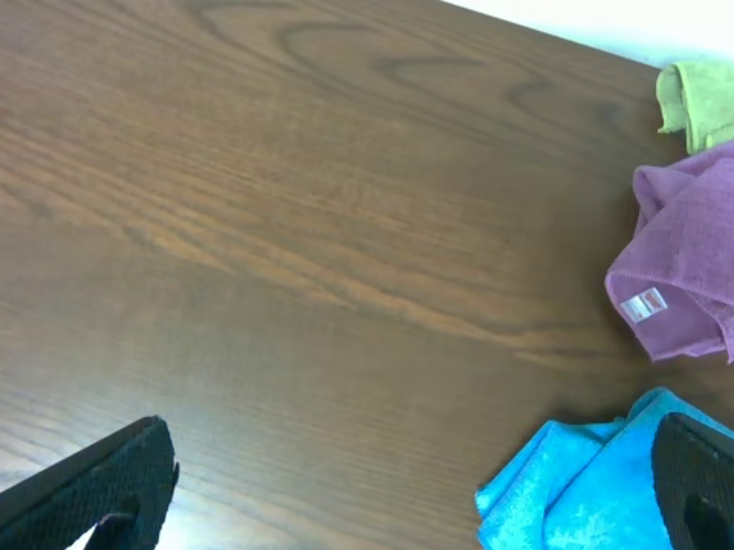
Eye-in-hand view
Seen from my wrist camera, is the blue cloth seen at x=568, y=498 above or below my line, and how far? 21.9 cm down
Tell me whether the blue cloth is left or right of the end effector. right
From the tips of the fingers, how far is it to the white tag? approx. 38.7 cm
